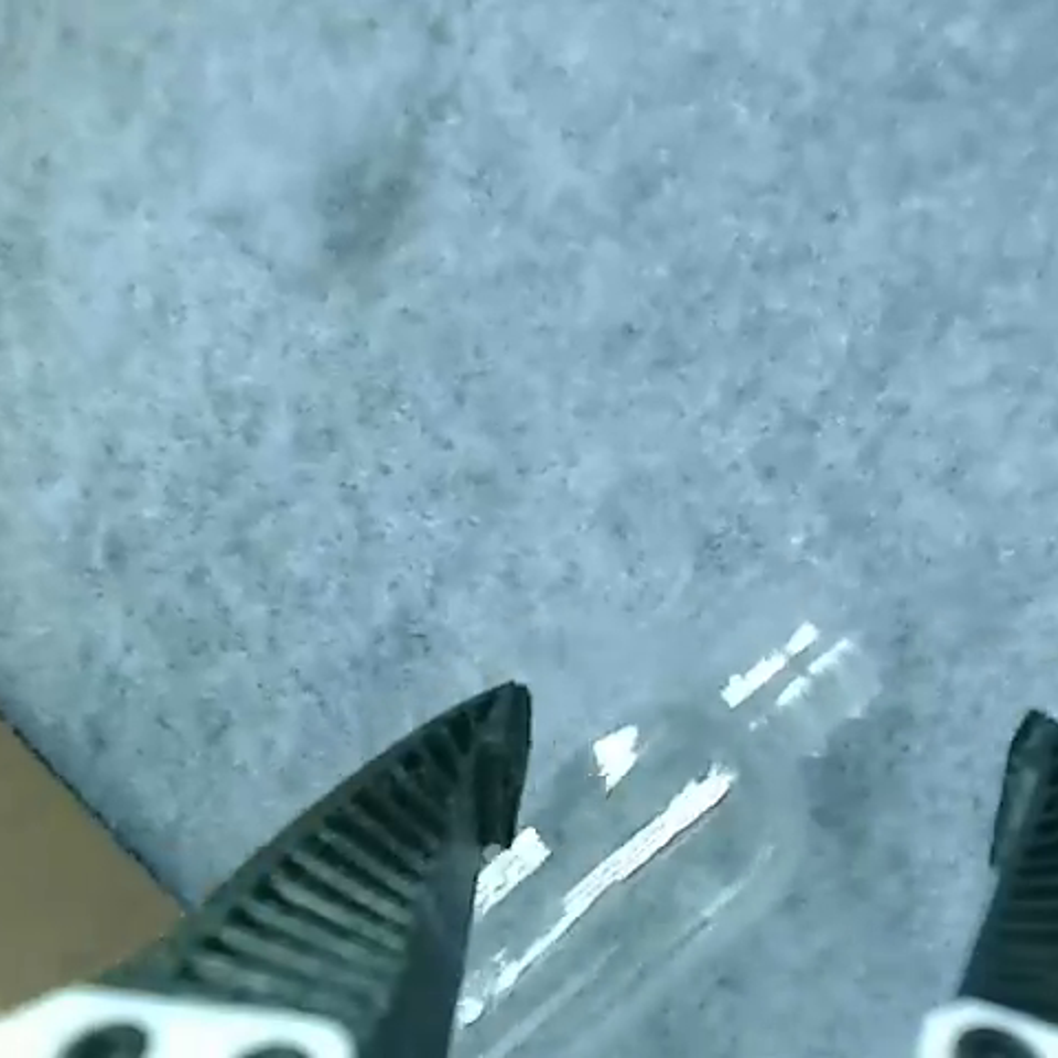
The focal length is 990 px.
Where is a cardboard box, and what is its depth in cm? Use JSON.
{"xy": [12, 898], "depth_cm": 15.4}
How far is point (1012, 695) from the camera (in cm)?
13.8
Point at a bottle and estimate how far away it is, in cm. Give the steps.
Position in the image: (660, 843)
Endpoints: (573, 759), (733, 935)
Apparent size = √((733 − 573)² + (935 − 759)²) = 238 px
True size ≈ 3.6 cm
Depth = focal length × true size ÷ apparent size = 990 × 3.6 ÷ 238 = 15.0 cm
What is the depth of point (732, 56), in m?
0.14
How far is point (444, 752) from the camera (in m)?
0.11
